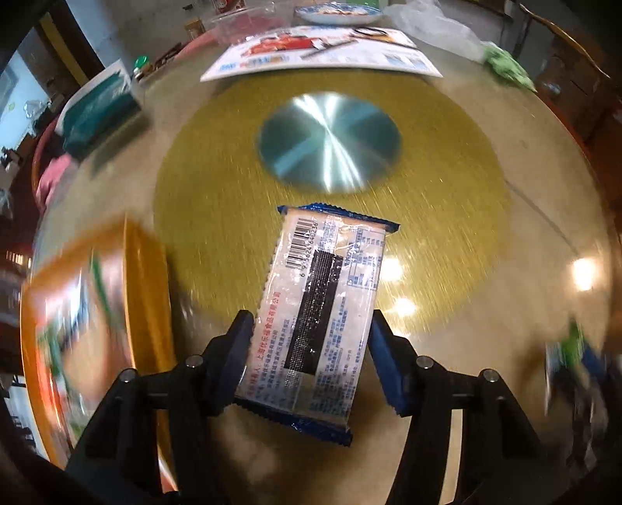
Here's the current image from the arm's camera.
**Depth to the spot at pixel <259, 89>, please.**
Approximately 22.0 cm.

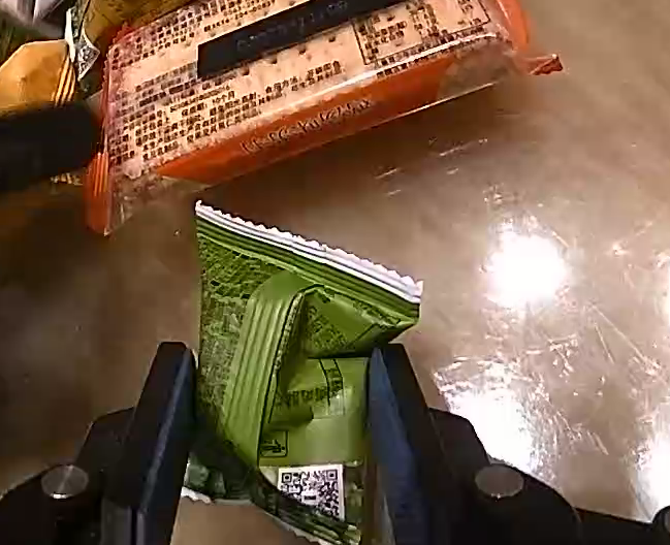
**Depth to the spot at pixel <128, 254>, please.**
Approximately 20.9 cm.

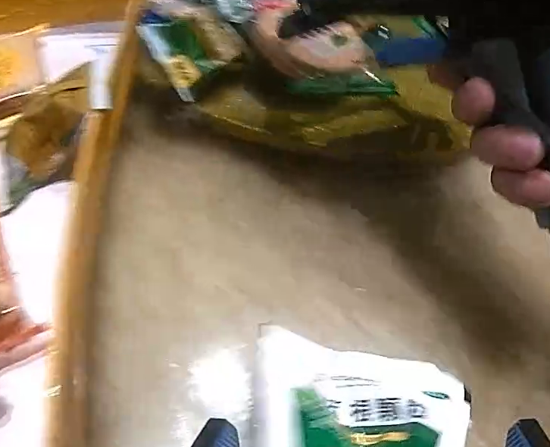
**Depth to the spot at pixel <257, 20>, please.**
Approximately 27.7 cm.

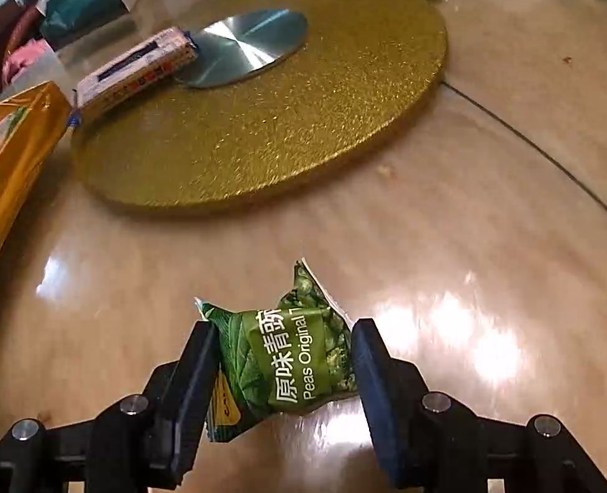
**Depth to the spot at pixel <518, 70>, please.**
Approximately 21.9 cm.

